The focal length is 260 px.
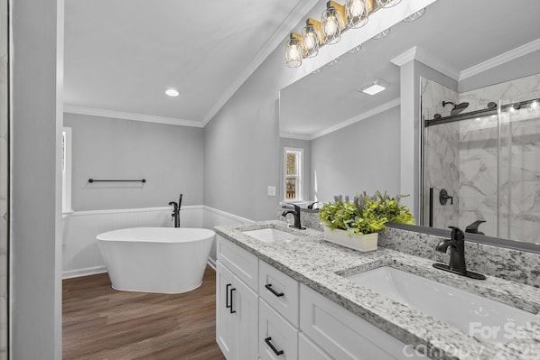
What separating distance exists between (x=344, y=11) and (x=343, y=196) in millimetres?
1085

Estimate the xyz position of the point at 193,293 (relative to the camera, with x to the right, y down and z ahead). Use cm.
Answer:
(-84, 126, 285)

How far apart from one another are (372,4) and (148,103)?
2.96 m

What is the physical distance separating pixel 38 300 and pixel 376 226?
1.26 m

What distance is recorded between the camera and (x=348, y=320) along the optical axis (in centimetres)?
70

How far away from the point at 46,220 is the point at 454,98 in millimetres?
1527

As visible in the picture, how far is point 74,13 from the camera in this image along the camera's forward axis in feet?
5.78

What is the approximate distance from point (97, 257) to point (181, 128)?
86.4 inches

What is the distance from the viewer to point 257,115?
2468 mm

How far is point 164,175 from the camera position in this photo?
4.01 meters

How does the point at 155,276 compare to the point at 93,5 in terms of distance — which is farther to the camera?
the point at 155,276

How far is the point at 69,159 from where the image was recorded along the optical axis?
11.1 ft

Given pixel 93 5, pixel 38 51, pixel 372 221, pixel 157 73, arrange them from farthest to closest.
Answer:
pixel 157 73 → pixel 93 5 → pixel 372 221 → pixel 38 51

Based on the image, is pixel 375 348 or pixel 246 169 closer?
pixel 375 348

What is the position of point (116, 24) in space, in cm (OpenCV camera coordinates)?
(-110, -112, 188)

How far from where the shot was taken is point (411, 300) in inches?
36.2

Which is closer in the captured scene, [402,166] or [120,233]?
[402,166]

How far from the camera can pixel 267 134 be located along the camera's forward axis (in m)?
2.29

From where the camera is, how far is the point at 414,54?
116 centimetres

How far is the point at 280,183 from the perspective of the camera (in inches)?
82.1

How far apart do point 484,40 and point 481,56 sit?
0.21ft

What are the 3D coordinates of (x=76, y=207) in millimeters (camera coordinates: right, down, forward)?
(-2569, 374, 3452)

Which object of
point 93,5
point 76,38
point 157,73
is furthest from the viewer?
point 157,73
